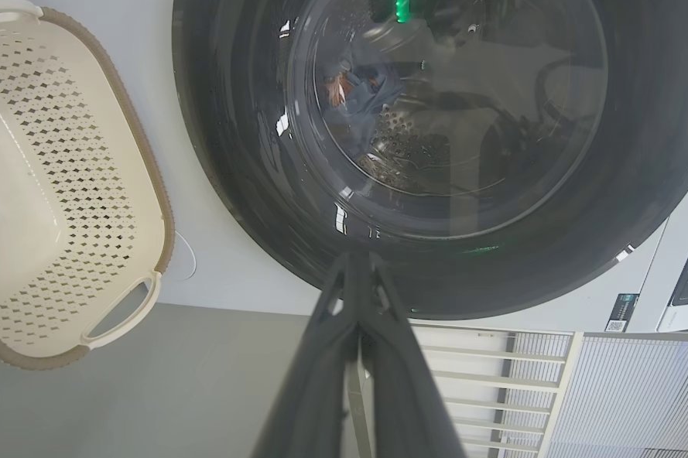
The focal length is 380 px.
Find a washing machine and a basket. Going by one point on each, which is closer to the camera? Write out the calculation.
Washing machine: at (467, 100), depth ~ 34.4 cm
Basket: at (23, 217), depth ~ 39.5 cm
Comparison: 34.4 < 39.5
Answer: washing machine
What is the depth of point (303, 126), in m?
0.375
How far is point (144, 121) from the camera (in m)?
0.397
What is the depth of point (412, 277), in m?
0.392
